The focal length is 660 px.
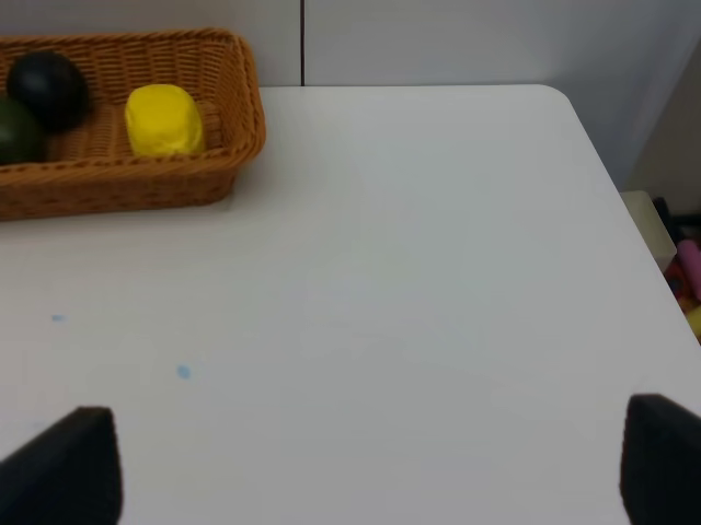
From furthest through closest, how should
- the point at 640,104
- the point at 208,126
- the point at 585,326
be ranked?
1. the point at 640,104
2. the point at 208,126
3. the point at 585,326

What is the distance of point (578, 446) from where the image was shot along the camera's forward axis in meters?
0.416

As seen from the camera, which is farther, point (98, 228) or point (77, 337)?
point (98, 228)

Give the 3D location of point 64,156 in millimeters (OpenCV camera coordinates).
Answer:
(-239, -92, 559)

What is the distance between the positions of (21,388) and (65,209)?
0.156m

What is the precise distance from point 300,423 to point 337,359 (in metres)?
0.055

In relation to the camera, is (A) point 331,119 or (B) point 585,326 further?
(A) point 331,119

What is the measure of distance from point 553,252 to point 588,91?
275 millimetres

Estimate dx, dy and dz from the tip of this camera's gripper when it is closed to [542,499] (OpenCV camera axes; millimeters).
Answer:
(109, 106, 272)

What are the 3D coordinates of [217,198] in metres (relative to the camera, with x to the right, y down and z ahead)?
(-0.110, -0.056, 0.548)

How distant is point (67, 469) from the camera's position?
100 millimetres

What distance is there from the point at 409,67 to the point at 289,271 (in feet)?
0.949

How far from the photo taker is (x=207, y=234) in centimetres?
52.9

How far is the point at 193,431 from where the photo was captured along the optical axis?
0.410 meters

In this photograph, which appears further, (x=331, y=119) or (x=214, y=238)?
(x=331, y=119)

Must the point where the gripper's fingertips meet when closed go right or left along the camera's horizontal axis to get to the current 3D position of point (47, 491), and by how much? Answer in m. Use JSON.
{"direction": "left", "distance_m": 0.048}

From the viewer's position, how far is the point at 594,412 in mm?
434

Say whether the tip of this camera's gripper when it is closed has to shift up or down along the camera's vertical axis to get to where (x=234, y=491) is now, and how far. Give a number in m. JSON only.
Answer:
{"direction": "down", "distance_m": 0.100}

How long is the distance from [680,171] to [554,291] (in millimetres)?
431

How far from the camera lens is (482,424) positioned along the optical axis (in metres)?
0.423

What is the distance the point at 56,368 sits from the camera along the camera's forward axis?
437 mm

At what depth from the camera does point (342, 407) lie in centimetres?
42.6

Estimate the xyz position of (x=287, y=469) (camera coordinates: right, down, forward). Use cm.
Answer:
(-3.7, 12.2, 39.6)

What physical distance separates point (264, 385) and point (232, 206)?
0.180 meters

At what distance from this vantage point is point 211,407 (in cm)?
42.2

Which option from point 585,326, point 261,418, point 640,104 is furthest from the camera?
point 640,104

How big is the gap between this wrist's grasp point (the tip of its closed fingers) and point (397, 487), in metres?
0.291
